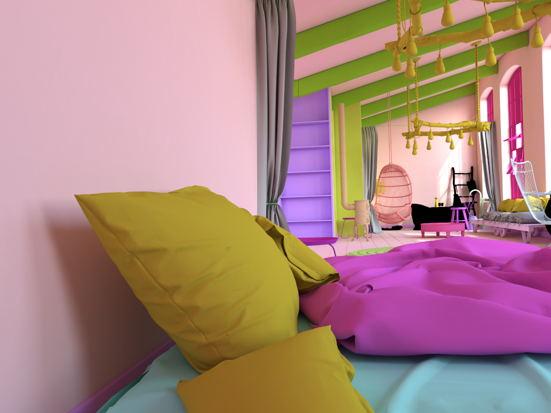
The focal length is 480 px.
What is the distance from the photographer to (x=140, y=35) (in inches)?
79.5

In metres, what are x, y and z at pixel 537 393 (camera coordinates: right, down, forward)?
(0.66, 0.46, 1.20)

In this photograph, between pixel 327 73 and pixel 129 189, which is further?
pixel 327 73

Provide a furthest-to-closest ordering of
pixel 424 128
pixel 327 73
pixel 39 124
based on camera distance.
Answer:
pixel 424 128 → pixel 327 73 → pixel 39 124

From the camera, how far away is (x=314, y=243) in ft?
11.5

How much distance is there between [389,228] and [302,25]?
8.72 m

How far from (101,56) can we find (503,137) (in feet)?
38.2

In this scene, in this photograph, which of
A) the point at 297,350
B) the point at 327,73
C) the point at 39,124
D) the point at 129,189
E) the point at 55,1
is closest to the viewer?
the point at 297,350

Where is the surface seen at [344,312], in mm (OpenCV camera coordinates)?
(217, 314, 1495)

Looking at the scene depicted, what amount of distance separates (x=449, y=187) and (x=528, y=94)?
4522 millimetres

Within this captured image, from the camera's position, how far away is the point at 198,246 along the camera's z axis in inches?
54.7

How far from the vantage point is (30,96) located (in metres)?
1.31

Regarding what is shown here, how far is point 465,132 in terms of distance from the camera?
965cm

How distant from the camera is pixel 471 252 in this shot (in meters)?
2.70

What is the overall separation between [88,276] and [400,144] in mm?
13428

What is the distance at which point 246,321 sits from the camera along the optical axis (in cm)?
136

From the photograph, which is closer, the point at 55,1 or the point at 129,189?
the point at 55,1

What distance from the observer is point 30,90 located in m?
1.31

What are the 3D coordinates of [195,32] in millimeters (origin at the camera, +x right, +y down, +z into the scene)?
(-465, -1037, 2757)

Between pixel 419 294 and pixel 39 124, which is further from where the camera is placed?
pixel 419 294

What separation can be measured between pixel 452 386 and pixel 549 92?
9.41 m

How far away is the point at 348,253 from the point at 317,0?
3.33 meters

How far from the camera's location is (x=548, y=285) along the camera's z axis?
173 cm
